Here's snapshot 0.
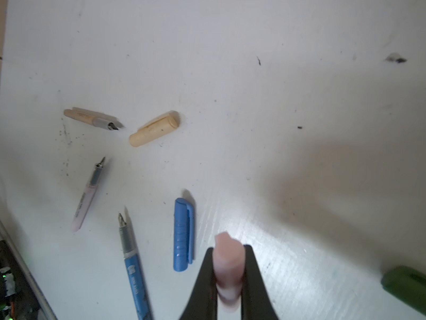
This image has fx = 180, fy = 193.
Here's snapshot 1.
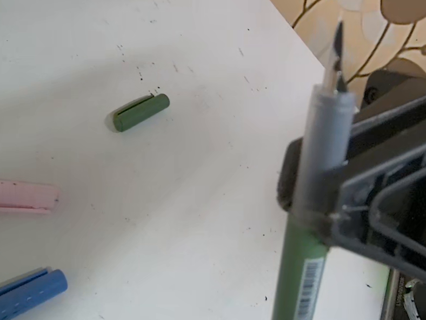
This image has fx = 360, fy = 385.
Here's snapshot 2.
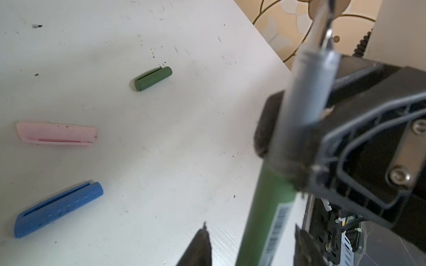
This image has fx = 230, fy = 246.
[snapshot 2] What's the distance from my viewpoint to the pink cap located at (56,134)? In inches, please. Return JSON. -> {"answer_in": 9.4}
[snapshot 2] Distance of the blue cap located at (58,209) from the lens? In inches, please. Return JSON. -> {"answer_in": 8.3}
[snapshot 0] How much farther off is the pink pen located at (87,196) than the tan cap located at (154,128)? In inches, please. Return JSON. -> {"answer_in": 2.6}
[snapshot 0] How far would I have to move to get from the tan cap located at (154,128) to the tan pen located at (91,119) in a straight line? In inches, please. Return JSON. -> {"answer_in": 4.3}
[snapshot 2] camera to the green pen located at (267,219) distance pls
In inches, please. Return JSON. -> {"answer_in": 2.5}
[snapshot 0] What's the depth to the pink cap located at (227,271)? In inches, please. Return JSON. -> {"answer_in": 2.8}
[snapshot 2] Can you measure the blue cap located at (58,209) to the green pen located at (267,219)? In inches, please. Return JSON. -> {"answer_in": 8.0}
